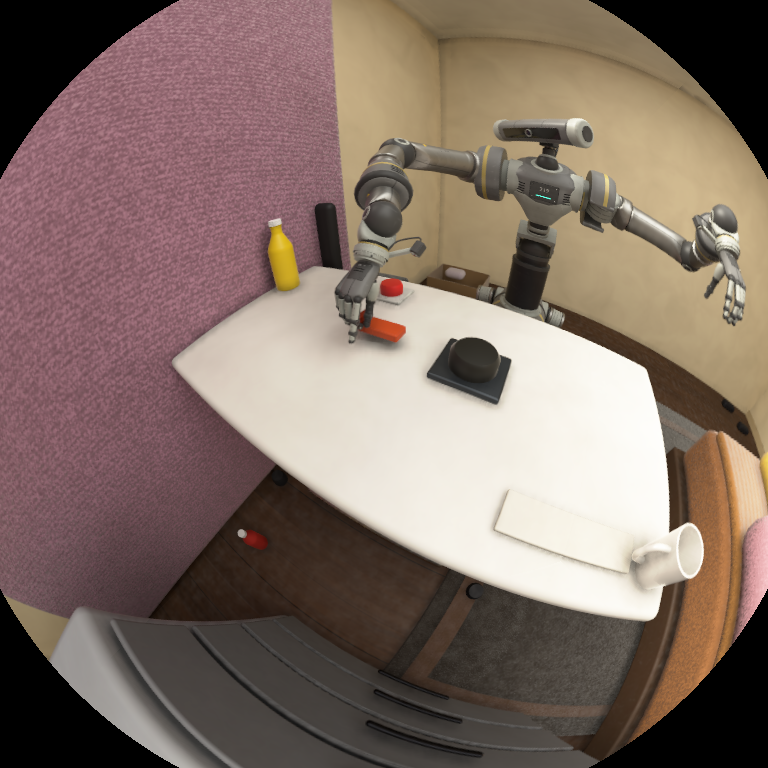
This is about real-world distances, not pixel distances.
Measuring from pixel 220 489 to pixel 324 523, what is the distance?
44.5 cm

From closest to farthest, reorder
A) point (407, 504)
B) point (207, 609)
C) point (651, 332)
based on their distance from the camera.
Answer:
point (407, 504), point (207, 609), point (651, 332)

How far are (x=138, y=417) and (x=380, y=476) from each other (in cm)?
65.6

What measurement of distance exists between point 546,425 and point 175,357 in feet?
2.740

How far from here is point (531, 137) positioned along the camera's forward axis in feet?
1.334

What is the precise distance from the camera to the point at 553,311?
42.82 inches

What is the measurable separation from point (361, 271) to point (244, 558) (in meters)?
1.162

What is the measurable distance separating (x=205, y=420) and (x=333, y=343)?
1.711ft

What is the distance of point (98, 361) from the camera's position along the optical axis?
1.105 ft

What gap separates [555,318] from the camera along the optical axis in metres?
1.081

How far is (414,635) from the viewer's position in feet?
2.044

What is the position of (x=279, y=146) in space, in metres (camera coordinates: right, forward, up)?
(-0.306, 0.500, 0.696)

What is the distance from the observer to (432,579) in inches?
31.15

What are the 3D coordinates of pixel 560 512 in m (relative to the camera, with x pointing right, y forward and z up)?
(0.227, 0.256, -0.165)

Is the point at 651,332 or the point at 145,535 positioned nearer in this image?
the point at 145,535

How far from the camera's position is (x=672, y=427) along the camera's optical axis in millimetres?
1060

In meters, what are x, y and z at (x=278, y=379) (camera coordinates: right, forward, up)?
(-0.194, 0.456, 0.008)

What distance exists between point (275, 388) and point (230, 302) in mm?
393

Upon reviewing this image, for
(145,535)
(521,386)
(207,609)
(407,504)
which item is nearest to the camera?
(407,504)

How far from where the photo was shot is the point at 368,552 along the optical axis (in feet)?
2.893

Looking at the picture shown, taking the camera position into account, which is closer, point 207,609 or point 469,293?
point 207,609

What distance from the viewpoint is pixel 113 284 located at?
31.9 cm

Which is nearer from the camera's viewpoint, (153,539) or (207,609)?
(153,539)
